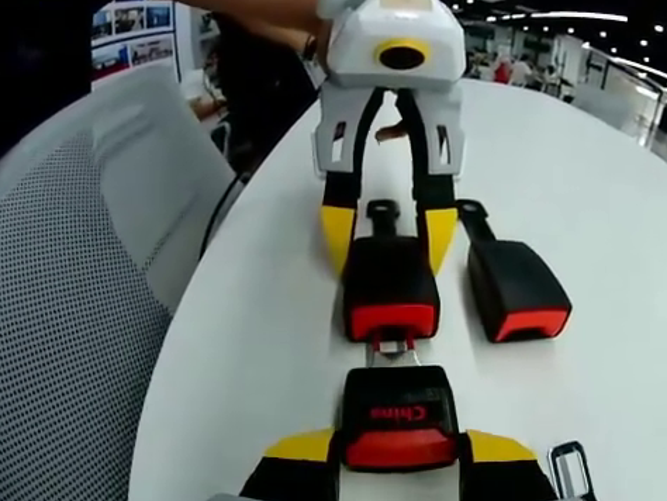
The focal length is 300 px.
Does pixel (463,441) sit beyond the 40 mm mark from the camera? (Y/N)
Y.
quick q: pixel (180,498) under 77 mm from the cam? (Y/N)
N.
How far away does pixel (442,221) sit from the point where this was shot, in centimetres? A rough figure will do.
About 18 cm.
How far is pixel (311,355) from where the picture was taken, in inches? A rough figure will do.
About 6 in.
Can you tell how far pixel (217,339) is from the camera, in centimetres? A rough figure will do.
About 18 cm.
